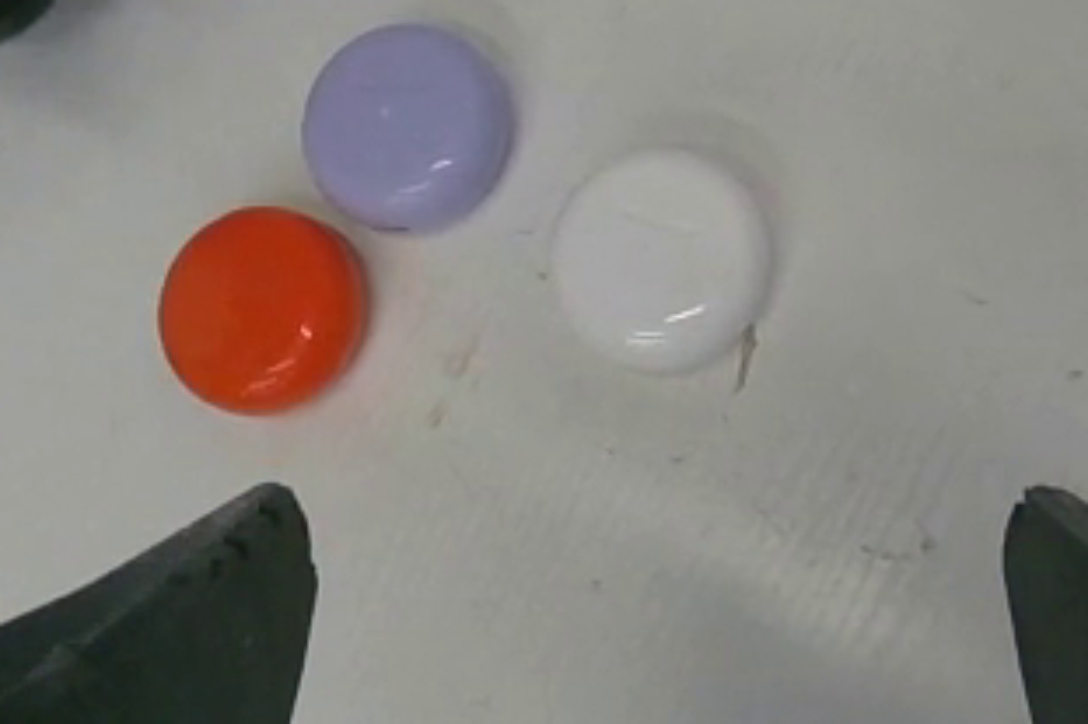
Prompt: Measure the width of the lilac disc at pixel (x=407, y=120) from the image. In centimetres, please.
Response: 4.8

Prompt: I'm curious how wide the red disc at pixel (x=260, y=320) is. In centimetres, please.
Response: 4.9

